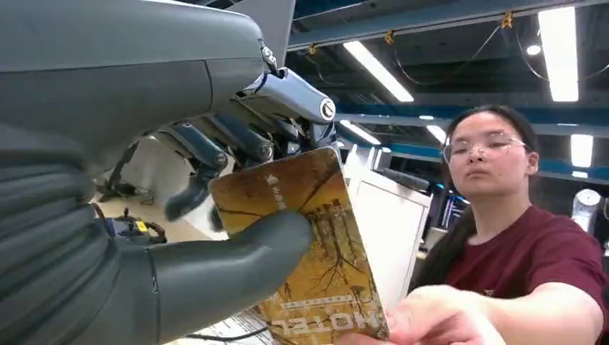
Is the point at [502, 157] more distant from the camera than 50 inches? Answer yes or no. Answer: No
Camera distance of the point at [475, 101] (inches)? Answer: 148 inches
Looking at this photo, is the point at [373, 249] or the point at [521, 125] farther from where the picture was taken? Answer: The point at [521, 125]
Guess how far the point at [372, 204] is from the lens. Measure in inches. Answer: 16 inches
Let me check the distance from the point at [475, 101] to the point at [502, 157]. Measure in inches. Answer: 144 inches
